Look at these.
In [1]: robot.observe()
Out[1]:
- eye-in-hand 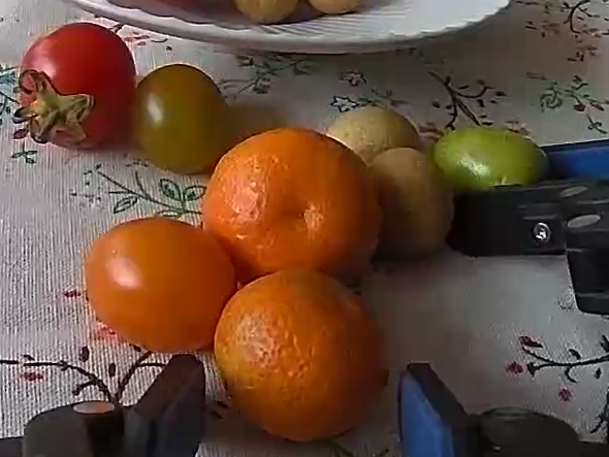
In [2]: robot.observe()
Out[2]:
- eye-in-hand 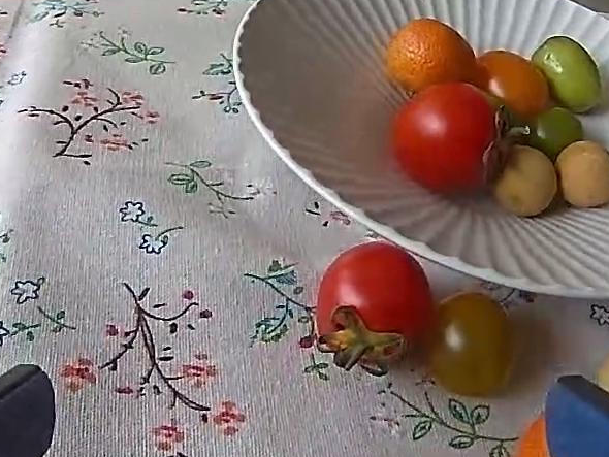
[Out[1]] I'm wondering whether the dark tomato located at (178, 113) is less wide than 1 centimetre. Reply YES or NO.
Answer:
NO
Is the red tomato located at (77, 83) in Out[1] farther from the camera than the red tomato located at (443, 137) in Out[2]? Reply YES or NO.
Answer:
NO
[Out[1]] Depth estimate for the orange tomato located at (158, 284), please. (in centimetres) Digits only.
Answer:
15.9
